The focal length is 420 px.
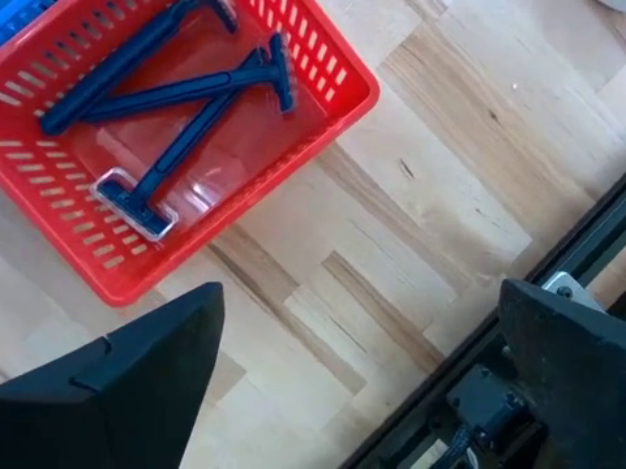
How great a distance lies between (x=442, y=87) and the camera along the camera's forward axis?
0.24 meters

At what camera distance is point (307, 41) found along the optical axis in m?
0.20

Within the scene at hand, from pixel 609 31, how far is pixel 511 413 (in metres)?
0.23

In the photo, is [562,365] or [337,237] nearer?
[562,365]

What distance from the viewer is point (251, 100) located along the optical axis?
23.5 centimetres

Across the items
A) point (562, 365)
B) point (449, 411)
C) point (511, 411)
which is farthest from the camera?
point (449, 411)

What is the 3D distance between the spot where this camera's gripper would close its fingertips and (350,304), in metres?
0.14

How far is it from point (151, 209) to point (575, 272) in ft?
0.79

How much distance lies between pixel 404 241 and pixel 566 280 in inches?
3.58

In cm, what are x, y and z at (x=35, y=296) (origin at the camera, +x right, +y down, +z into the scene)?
(-15.5, 3.5, 24.2)

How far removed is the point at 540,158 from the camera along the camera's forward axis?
24.9 cm

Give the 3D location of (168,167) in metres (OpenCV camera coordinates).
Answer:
(-0.075, -0.035, 0.223)

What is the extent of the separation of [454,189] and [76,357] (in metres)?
0.22

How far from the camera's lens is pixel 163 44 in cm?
23.0

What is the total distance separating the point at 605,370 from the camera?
70 millimetres

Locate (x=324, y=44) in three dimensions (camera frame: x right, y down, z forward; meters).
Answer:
(0.005, -0.087, 0.193)

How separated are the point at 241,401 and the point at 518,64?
0.848 feet

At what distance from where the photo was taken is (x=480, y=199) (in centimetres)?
24.9

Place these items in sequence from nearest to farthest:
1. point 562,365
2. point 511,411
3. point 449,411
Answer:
1. point 562,365
2. point 511,411
3. point 449,411

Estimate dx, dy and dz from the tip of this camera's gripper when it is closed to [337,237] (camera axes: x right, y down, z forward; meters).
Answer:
(-0.001, -0.016, 0.139)

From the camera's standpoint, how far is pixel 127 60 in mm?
214

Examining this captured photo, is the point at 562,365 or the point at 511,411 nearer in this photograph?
the point at 562,365

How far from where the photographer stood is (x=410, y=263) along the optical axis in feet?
0.82

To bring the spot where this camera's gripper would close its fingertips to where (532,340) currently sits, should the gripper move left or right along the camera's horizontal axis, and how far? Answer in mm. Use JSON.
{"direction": "right", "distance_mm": 33}

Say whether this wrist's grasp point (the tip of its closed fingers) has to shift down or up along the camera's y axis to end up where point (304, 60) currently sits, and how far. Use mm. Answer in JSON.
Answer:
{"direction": "up", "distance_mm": 110}

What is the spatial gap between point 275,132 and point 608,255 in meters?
0.20

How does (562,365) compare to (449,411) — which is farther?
(449,411)
